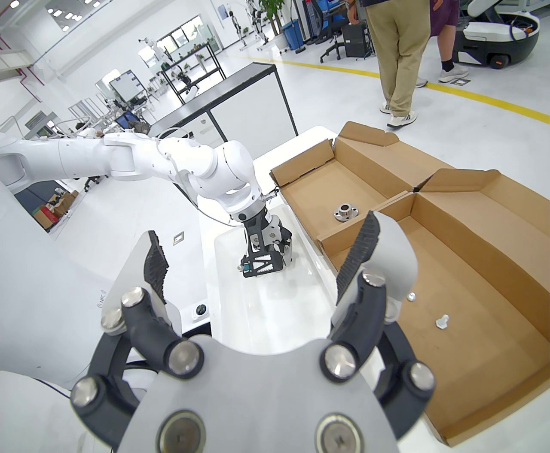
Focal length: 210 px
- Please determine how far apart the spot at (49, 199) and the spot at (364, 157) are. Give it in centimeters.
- 499.4 centimeters
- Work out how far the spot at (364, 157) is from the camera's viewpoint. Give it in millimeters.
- 528 millimeters
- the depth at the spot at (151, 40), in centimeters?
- 456.5 centimeters
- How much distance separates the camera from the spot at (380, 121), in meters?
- 1.786 meters
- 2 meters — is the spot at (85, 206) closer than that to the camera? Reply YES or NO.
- NO
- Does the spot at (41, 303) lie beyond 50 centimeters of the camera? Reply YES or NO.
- NO
